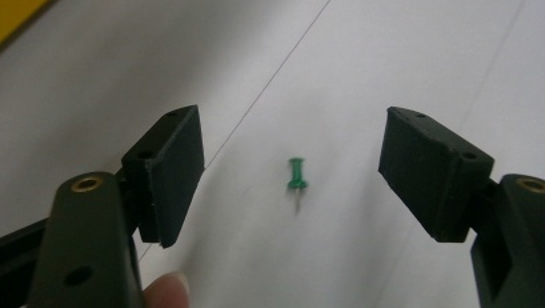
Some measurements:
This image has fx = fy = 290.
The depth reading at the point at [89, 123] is 128 mm.
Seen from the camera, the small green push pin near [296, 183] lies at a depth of 125 mm.
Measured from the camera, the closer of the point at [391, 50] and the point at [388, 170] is the point at [388, 170].
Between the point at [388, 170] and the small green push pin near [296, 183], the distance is 38 mm.
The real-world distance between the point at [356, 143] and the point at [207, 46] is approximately 86 mm.
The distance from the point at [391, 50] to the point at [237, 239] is 122 mm.
